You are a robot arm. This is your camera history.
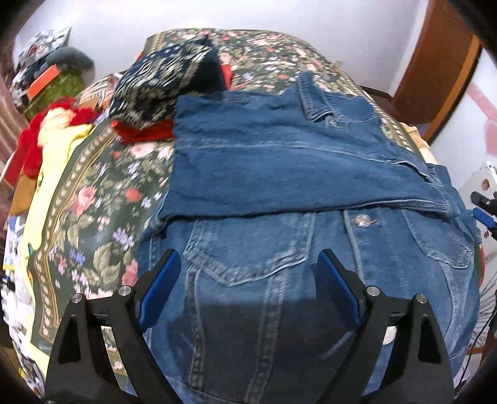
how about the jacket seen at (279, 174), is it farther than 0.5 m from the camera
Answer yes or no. no
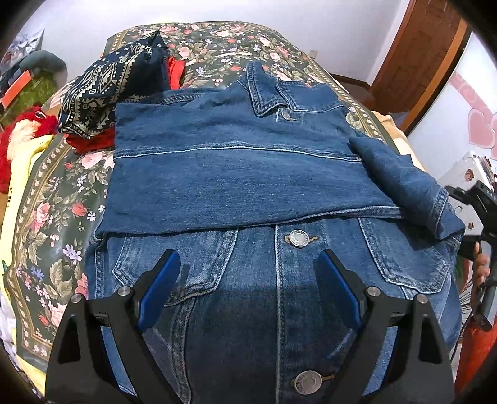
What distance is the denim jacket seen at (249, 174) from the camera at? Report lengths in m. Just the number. 0.178
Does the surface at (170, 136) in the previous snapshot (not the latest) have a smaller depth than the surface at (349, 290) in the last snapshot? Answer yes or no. no
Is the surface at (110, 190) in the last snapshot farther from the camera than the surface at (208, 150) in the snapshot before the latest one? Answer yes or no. no
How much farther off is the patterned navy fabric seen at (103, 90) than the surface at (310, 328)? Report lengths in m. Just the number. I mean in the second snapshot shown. 0.082
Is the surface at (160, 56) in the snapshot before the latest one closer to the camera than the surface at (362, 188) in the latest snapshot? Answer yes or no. no
